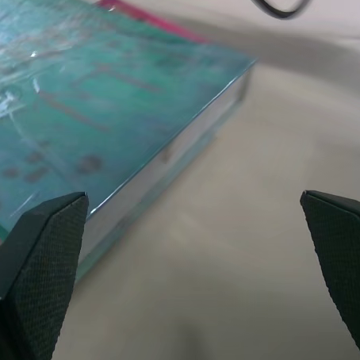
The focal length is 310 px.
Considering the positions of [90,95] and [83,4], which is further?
[83,4]

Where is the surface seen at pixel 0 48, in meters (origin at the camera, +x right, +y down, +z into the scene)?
(-0.103, -0.076, 0.175)

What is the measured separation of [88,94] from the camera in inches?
6.15

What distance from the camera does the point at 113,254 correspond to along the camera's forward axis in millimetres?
153

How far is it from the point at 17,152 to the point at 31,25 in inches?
4.53

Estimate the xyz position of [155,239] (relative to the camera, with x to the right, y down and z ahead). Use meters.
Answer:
(-0.013, 0.031, 0.161)

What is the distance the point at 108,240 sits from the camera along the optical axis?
156 mm

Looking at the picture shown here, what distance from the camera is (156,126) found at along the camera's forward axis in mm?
147

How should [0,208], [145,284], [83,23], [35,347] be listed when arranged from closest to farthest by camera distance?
1. [35,347]
2. [0,208]
3. [145,284]
4. [83,23]

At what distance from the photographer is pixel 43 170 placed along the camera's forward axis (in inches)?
4.82

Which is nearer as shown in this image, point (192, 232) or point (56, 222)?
point (56, 222)

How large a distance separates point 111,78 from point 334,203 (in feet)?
0.421

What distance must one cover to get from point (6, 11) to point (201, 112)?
15.7 centimetres

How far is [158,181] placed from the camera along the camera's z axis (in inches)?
6.77

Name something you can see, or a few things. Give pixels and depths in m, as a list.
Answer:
- book (55, 121): 0.141 m

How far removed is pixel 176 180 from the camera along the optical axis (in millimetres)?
189

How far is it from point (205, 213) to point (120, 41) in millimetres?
118

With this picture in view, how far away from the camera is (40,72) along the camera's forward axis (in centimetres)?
16.4
